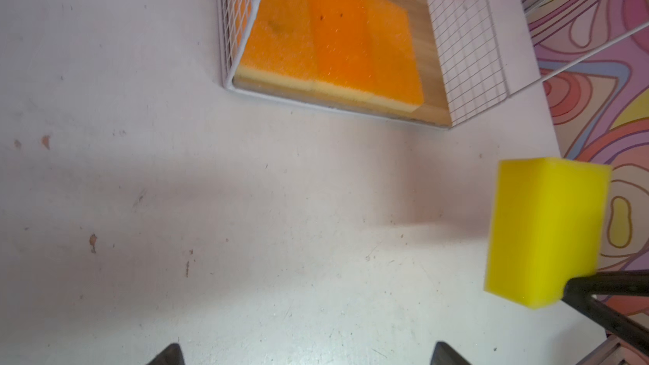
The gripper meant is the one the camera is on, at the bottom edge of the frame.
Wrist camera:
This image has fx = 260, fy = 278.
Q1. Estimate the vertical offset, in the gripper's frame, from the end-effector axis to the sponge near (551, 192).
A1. up 29 mm

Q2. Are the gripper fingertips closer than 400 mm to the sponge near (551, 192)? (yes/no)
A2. yes

